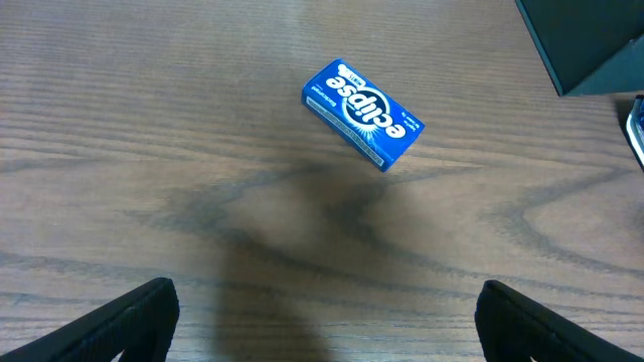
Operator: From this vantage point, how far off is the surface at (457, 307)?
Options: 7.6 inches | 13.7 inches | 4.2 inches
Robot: 7.6 inches
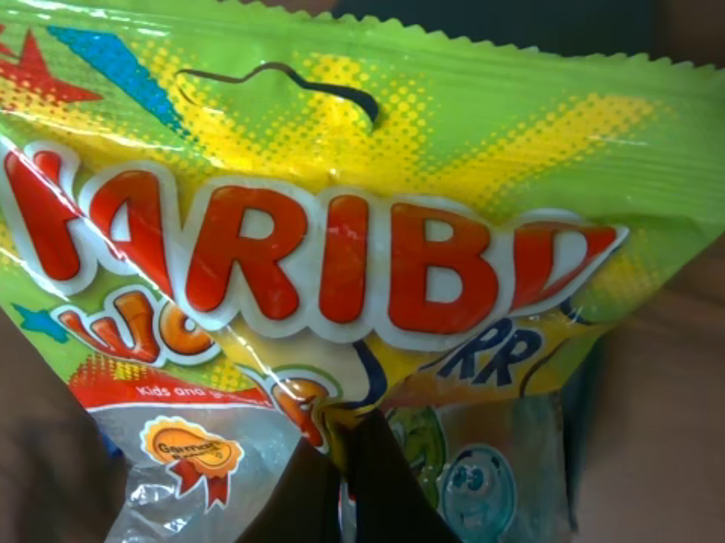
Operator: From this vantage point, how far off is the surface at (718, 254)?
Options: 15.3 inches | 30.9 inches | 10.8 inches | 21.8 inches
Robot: 10.8 inches
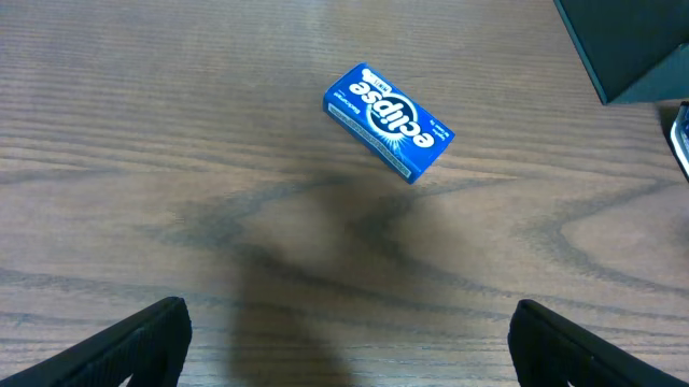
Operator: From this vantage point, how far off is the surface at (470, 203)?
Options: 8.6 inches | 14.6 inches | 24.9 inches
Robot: 8.6 inches
